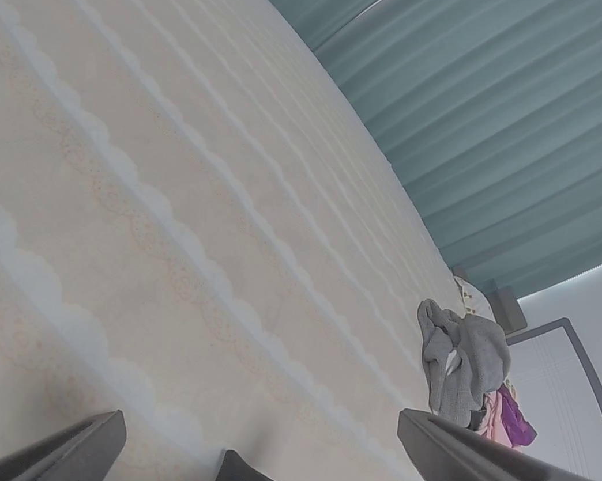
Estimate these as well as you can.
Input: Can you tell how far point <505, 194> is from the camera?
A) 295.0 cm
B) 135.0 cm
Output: B)
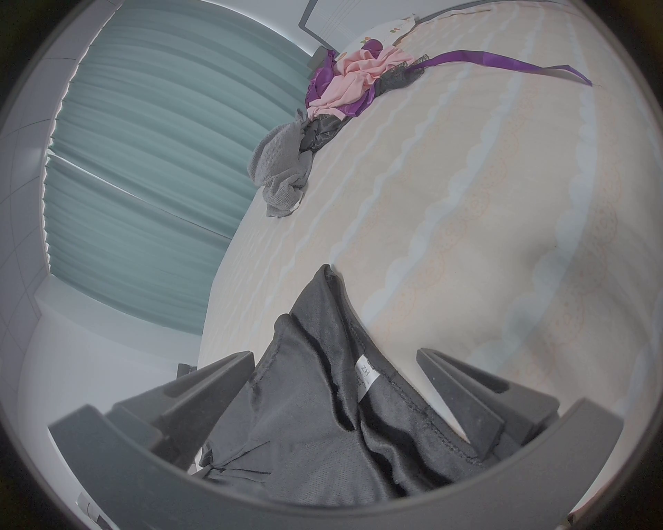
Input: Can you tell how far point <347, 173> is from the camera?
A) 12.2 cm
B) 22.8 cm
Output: B)
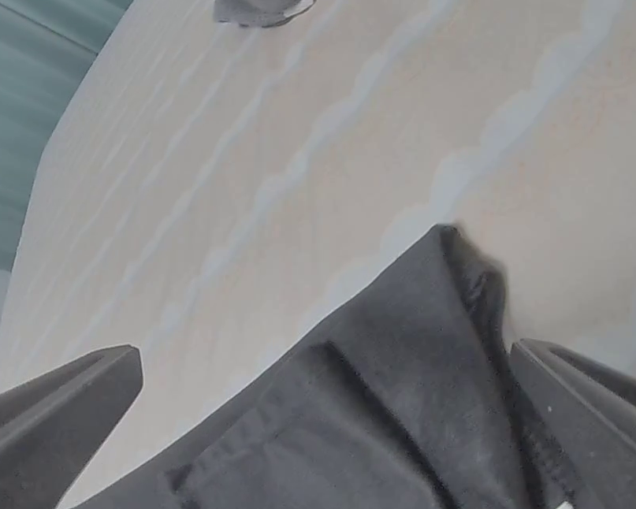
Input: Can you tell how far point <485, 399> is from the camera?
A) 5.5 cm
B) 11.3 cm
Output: B)
